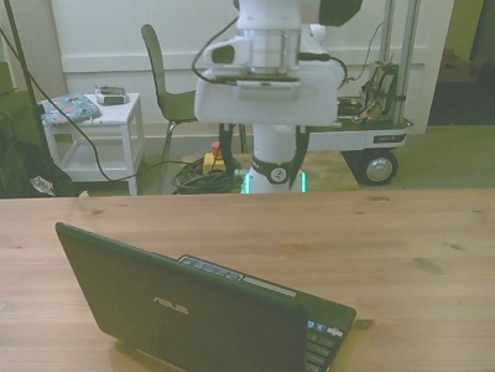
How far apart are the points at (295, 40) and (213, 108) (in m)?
0.140
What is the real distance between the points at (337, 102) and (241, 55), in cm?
14.4
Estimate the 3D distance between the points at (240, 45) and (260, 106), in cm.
8.6
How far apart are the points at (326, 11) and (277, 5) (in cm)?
11.2
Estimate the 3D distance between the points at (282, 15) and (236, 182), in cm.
23.8
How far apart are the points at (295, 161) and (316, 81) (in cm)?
11.6
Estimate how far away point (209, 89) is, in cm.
66.3
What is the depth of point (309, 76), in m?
0.643
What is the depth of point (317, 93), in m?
0.654
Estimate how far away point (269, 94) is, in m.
0.662
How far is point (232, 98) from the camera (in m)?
0.668
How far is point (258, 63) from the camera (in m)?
0.623
